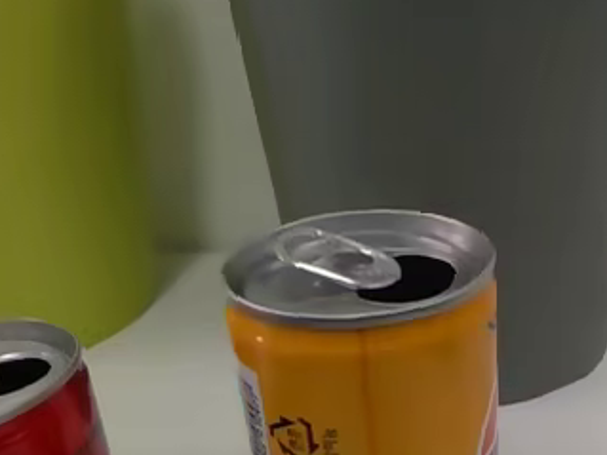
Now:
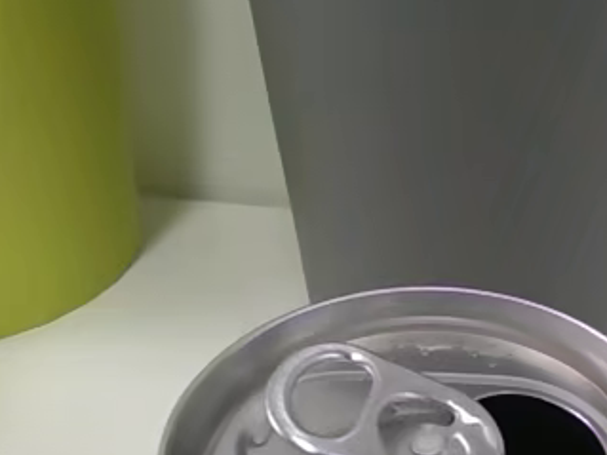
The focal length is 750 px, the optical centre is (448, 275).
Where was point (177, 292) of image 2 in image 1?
[192, 320]
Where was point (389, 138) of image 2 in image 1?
[357, 161]
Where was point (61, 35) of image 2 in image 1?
[99, 111]
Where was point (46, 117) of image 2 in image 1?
[87, 175]
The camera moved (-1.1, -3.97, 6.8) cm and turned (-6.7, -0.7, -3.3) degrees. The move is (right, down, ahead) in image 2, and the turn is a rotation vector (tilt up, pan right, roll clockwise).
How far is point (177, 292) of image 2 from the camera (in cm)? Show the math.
Match in image 1: (192, 320)
Lens distortion: small
Without the rotation = (192, 320) rotated by (6.7, 0.7, 3.3) degrees = (202, 218)
Parallax in y = 218 − 292 = -74 px
Pixels from centre = 218 − 275 = -57 px
Depth = (focal length × move down − pixels from centre × move ahead) ÷ parallax = (750 × (-3.97) − (-57) × 6.8) ÷ (-74) = (-2977.5 − (-387.6)) ÷ (-74) = -2589.9 ÷ (-74) = 35.0 cm
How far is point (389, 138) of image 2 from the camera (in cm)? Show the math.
Match in image 1: (357, 161)
Lens distortion: small
Without the rotation = (357, 161) rotated by (6.7, 0.7, 3.3) degrees = (374, 65)
Parallax in y = 65 − 138 = -73 px
Pixels from centre = 65 − 275 = -210 px
Depth = (focal length × move down − pixels from centre × move ahead) ÷ parallax = (750 × (-3.97) − (-210) × 6.8) ÷ (-73) = (-2977.5 − (-1428)) ÷ (-73) = -1549.5 ÷ (-73) = 21.2 cm
